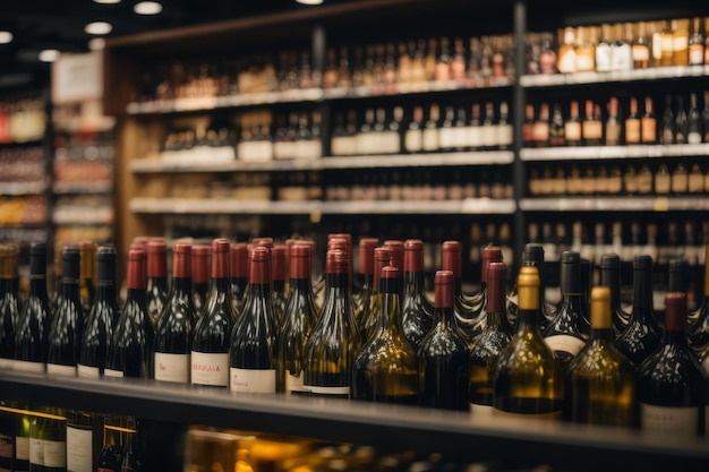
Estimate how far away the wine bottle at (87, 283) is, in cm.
166.4
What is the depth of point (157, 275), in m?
1.505
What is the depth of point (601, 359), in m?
1.061
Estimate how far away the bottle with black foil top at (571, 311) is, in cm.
124.6
